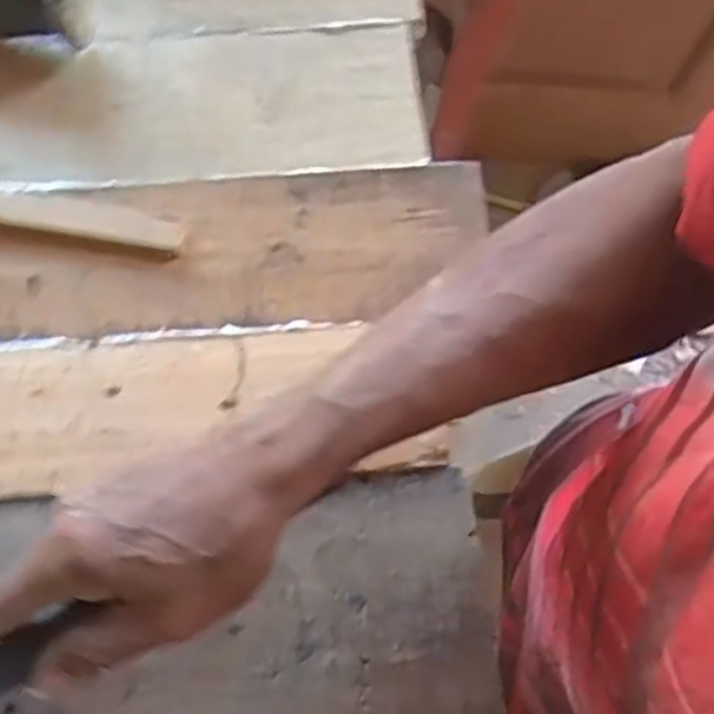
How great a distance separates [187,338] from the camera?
473 millimetres

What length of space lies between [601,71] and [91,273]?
1.18 meters

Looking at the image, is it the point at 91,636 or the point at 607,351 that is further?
the point at 607,351

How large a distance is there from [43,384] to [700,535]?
0.35 metres

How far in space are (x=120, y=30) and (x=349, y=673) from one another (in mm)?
447

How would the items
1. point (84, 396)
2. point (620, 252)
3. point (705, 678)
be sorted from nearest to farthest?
point (705, 678) < point (620, 252) < point (84, 396)

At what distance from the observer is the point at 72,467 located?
1.438 feet

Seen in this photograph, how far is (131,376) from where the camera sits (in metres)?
0.46

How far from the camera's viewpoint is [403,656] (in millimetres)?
423

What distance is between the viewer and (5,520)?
42.3 cm

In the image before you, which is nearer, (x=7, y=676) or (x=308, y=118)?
(x=7, y=676)

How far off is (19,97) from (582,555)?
1.467ft

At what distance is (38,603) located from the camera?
0.28 m

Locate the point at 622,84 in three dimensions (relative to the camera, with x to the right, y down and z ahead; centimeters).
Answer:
(43.9, -45.0, 145.0)

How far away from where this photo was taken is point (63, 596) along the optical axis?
285mm

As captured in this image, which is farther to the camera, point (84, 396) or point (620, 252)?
point (84, 396)

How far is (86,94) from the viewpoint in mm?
531

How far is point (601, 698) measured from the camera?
0.37 meters

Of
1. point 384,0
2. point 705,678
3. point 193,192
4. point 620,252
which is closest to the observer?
point 705,678

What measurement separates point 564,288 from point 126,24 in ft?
1.25

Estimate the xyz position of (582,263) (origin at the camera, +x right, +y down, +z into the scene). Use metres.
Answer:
(0.089, -0.036, 0.333)

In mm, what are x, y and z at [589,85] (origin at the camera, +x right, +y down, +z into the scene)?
(389, -454, 1464)

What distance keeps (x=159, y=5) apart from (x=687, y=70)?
1107 mm
